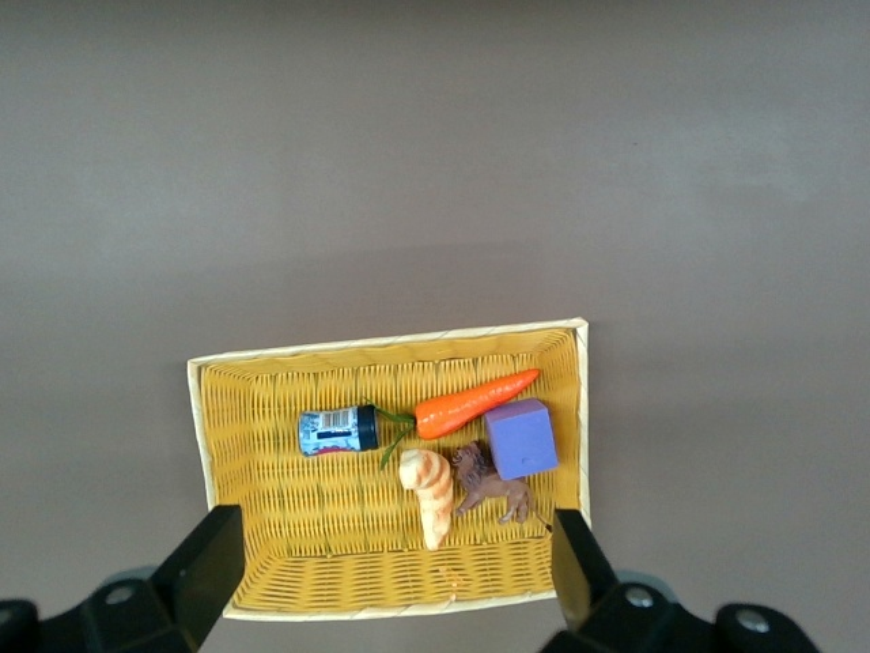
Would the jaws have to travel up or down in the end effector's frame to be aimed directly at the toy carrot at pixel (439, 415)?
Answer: down
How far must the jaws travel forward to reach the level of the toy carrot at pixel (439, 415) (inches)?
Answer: approximately 14.8 in
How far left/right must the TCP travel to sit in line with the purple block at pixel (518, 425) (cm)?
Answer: right: 9.3 cm
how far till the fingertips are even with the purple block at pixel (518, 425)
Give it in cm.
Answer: approximately 34.9 cm
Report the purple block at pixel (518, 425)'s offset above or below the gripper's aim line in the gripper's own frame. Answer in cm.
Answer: down: 7.7 cm
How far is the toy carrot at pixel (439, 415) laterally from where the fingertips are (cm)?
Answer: right: 1.6 cm
